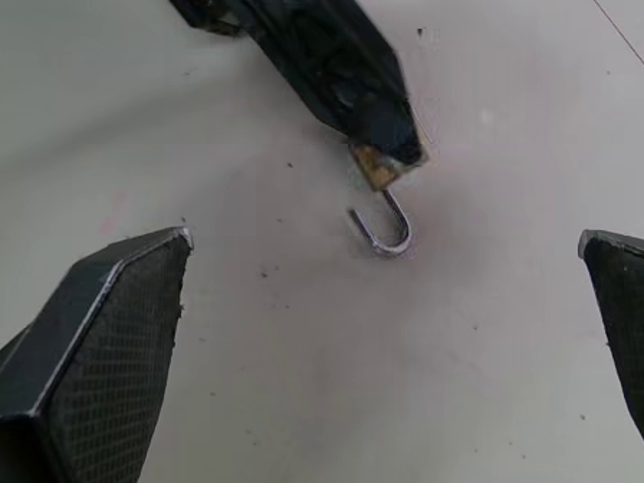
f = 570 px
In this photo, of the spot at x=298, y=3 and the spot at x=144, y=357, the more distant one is the spot at x=298, y=3.
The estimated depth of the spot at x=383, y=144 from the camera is 173 millimeters.
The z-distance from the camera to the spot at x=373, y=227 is 197 millimeters.
